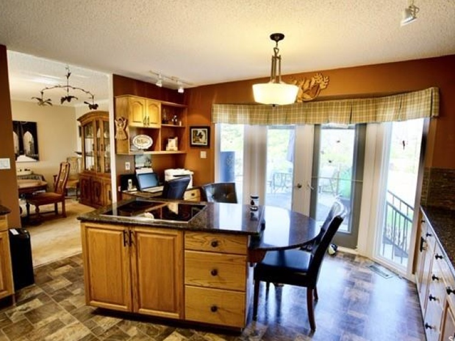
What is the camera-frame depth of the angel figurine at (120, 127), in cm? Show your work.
Edge pixels: (121, 116), (122, 140)
Actual size across the view ≈ 33.0 cm
Size in the image = √((122 − 121)² + (140 − 116)²) = 24 px
Focal length ≈ 250 px
Depth = focal length × actual size / size in the image = 250 × 33.0 / 24 = 343.8 cm
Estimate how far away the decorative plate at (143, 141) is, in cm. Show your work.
Edge pixels: (131, 142), (153, 142)
Actual size across the view ≈ 32.6 cm
Size in the image = 153 − 131 = 22 px
Depth = focal length × actual size / size in the image = 250 × 32.6 / 22 = 370.5 cm
